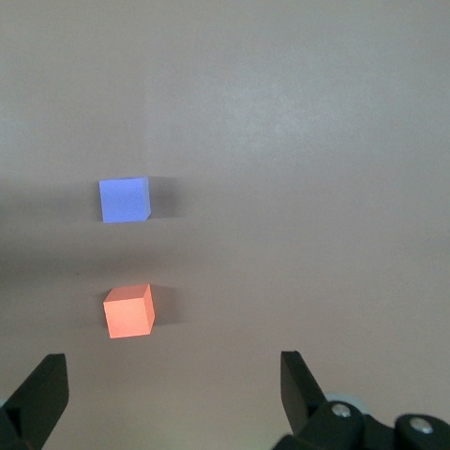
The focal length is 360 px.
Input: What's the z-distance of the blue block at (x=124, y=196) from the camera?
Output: ~20 inches
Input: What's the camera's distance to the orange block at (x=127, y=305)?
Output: ~21 inches
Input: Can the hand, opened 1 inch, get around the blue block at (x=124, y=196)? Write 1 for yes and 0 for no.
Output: 0
